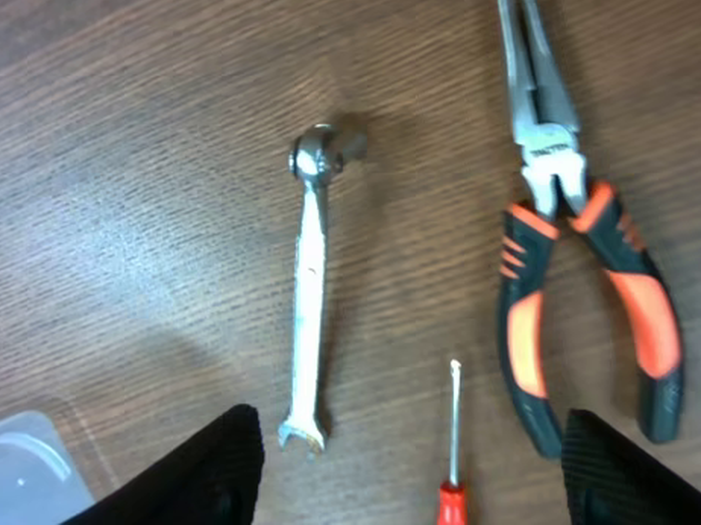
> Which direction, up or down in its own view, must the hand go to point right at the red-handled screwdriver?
down
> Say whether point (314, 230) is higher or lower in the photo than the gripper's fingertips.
higher
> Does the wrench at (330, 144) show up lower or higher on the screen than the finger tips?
higher
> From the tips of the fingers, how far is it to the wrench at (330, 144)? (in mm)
87 mm
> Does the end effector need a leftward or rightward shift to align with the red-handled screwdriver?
right
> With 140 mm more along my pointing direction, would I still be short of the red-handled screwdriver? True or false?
false
